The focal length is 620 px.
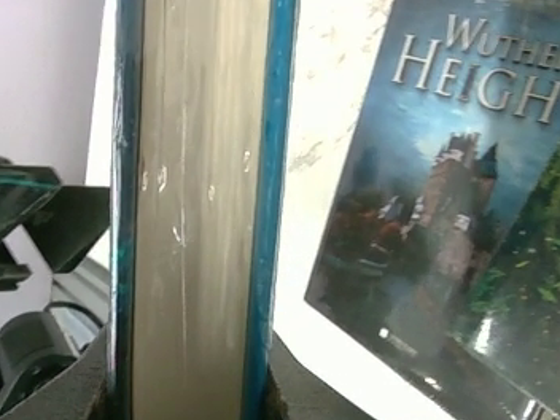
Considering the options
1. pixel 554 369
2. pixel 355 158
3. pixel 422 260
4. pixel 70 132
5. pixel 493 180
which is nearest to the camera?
pixel 554 369

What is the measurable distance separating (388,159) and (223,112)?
256 mm

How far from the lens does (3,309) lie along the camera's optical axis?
763mm

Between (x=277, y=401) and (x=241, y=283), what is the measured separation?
18 millimetres

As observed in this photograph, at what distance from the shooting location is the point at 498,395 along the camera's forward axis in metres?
0.276

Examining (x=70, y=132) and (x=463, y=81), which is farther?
(x=70, y=132)

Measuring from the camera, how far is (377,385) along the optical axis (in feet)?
1.171

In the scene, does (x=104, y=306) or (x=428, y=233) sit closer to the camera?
(x=428, y=233)

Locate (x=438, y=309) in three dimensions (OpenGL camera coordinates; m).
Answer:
(0.073, -0.047, -0.302)

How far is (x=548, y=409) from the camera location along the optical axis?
244mm

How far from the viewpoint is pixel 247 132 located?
84 millimetres

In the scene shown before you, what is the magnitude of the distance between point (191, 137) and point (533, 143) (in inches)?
8.70

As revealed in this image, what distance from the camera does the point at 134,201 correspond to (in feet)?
0.270

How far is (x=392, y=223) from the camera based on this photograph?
326 mm

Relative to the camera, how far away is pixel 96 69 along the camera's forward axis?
78.6cm

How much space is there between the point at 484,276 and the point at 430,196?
0.058m

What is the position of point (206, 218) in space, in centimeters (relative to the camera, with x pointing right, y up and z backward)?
(-1.0, -0.1, -8.4)

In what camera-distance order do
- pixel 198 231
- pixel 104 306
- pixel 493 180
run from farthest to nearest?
pixel 104 306 > pixel 493 180 > pixel 198 231

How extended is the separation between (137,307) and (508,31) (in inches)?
9.69

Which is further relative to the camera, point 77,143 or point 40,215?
point 77,143

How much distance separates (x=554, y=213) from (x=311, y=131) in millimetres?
195

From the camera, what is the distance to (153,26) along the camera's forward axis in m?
0.078

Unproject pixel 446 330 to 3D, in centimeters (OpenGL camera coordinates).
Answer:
(7.6, -5.6, -29.8)
